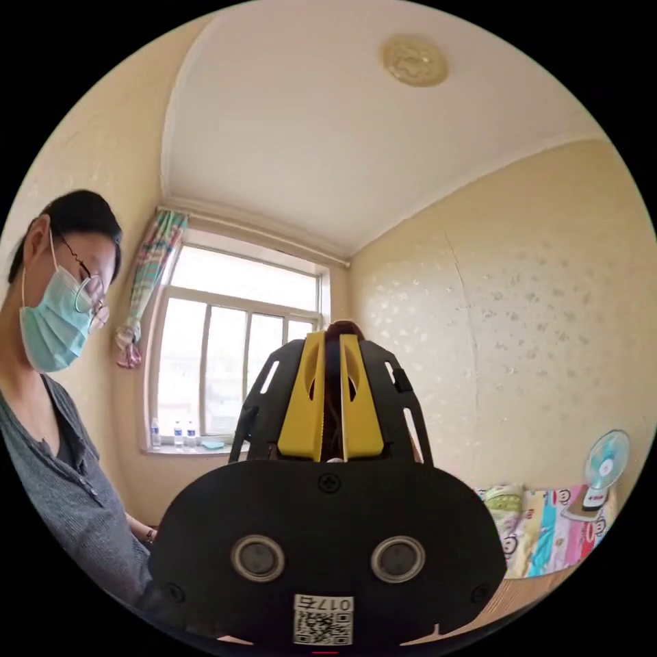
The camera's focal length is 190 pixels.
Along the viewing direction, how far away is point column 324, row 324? 263 centimetres
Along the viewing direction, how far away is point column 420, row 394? 169 centimetres
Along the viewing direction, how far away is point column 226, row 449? 161 centimetres
